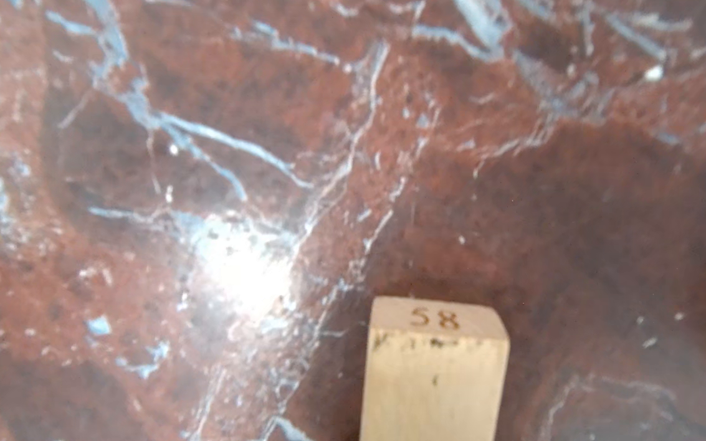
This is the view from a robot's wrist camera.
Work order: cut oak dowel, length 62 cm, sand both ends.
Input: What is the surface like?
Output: It is a shiny, reddish-brown surface that looks like marble, with pale veins.
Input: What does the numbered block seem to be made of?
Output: Pale wood
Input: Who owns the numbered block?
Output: Can't tell from the photo
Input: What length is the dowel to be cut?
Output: 62 cm
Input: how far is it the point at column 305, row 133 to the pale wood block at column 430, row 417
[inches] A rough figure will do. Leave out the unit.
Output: 2
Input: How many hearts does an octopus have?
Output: An octopus has three hearts.
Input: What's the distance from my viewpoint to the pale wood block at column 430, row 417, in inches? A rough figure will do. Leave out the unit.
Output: 3
